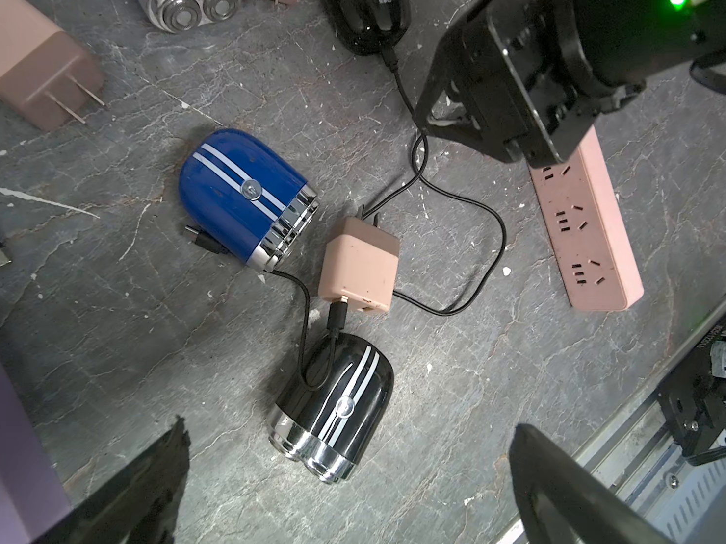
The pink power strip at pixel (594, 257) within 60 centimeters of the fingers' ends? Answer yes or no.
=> yes
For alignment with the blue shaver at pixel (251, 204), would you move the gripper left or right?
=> left
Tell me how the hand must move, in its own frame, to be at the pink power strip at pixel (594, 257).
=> right by 189 millimeters; down by 22 millimeters; forward by 166 millimeters
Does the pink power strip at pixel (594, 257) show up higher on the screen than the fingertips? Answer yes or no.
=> yes
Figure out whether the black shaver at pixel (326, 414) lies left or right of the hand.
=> left
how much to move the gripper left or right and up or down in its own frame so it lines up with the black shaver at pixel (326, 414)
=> left by 12 millimeters; down by 54 millimeters
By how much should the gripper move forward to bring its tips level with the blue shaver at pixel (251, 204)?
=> 102 millimeters
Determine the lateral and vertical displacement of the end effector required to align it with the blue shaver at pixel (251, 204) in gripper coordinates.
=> left by 50 millimeters; up by 37 millimeters
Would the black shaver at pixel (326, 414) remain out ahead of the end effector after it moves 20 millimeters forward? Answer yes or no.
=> yes
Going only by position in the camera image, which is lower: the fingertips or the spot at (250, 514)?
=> the spot at (250, 514)
